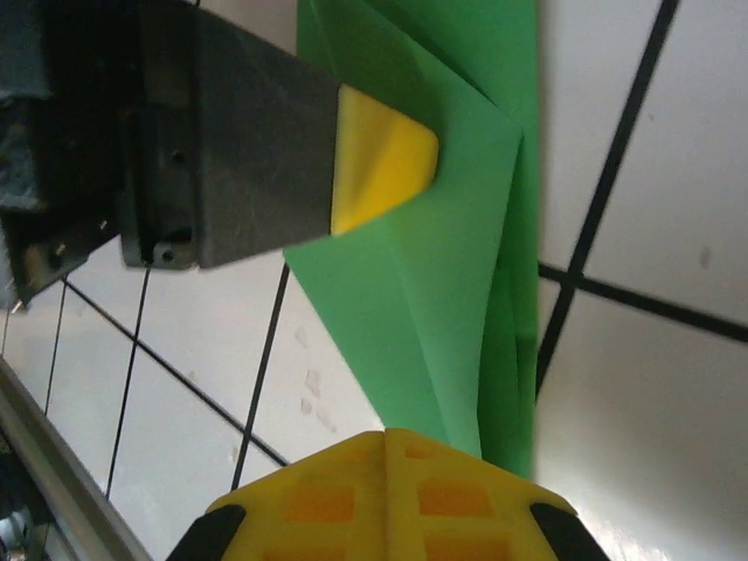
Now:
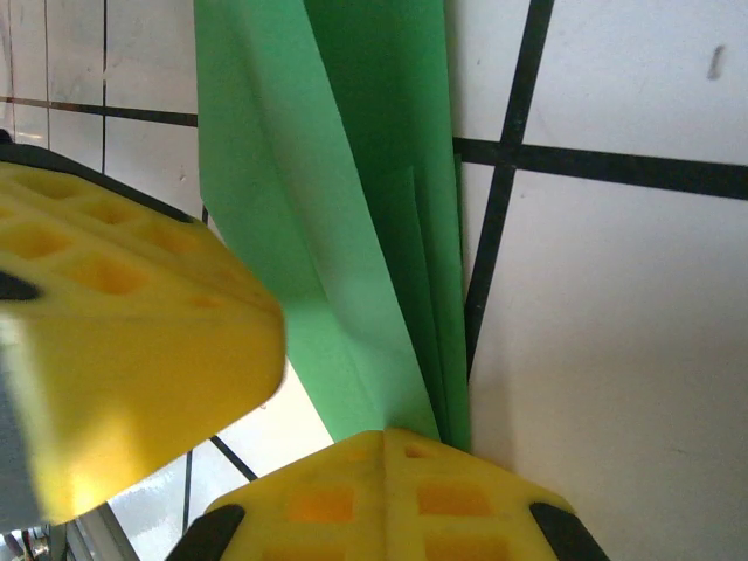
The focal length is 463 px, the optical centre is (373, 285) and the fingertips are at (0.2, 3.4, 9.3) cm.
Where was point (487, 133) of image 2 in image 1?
[558, 261]
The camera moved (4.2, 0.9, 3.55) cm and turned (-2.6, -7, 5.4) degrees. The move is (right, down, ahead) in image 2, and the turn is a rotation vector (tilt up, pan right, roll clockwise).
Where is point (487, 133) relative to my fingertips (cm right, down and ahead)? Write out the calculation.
In image 1: (558, 261)
Lens distortion: small
Corrected for the turn = (558, 261) rotated by (2.6, 7, -5.4) degrees = (624, 217)
Shift in x = 624 - 487 = 137 px
Pixels from centre = 624 - 373 = 251 px
Depth = (focal length * move right - pixels from centre * move ahead) / shift = (463 * 4.2 - 251 * 3.55) / 137 = (1944.6 - 891.05) / 137 = 1053.55 / 137 = 7.7 cm
Right of the camera = (x - centre x) * depth / focal length = (487 - 373) * 7.7 / 463 = 1.9 cm
Down from the camera = (y - centre y) * depth / focal length = (133 - 285) * 7.7 / 463 = -2.5 cm
From the fingertips = (right, down, depth) - fingertips = (1.9, -2.5, 7.7) - (0.2, 3.4, 9.3) = (1.7, -5.9, -1.6) cm
Would closing now pinch that exact spot? no
